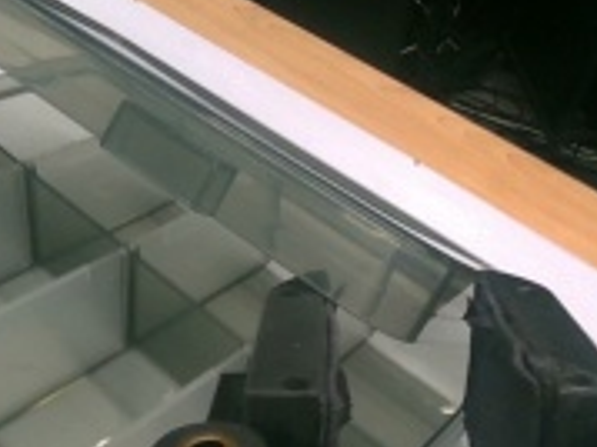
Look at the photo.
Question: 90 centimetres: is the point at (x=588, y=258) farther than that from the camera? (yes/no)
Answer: No.

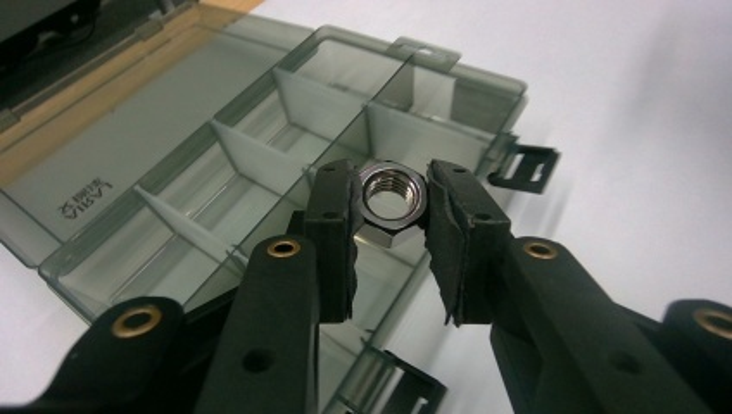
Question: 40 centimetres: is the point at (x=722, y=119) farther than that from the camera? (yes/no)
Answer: No.

